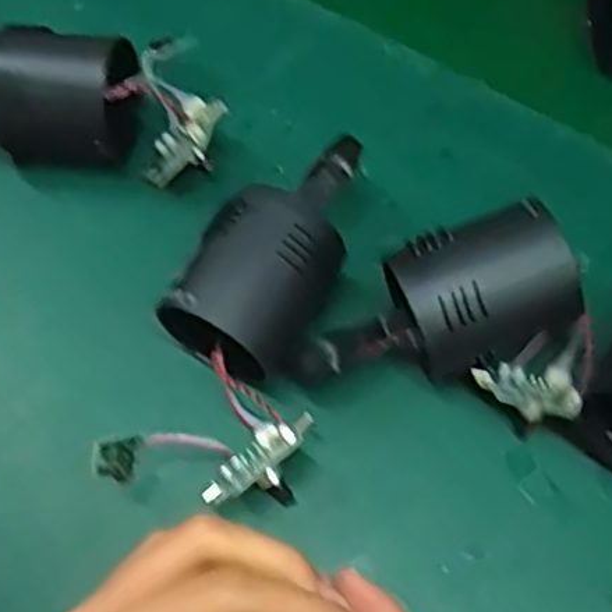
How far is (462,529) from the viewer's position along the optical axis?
35.1 cm

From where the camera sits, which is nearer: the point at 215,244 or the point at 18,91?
the point at 215,244

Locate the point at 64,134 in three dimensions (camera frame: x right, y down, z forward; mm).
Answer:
(-110, -78, 413)

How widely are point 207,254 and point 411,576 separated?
0.497 feet

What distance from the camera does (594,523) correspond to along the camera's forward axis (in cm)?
34.6

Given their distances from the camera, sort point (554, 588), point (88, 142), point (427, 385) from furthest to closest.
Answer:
1. point (88, 142)
2. point (427, 385)
3. point (554, 588)

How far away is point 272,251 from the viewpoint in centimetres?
35.8

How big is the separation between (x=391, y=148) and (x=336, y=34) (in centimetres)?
7.4

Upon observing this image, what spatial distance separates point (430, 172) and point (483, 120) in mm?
39

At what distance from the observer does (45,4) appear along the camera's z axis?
504 mm

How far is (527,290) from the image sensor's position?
1.108 ft

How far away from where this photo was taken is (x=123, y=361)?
39.4 cm

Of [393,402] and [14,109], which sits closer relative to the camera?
[393,402]

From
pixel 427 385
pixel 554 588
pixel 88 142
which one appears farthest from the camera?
pixel 88 142

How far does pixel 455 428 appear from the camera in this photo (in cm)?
36.7

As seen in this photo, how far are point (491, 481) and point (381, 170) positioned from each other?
6.31 inches

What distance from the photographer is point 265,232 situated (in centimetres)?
35.9

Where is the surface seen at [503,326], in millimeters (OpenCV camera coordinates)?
(77, 8, 344)

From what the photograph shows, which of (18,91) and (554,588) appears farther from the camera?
(18,91)

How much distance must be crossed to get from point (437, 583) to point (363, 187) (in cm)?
18.8

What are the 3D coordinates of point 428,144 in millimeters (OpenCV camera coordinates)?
(60, -79, 438)

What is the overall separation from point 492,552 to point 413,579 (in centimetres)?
3.4

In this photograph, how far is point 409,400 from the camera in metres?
0.370
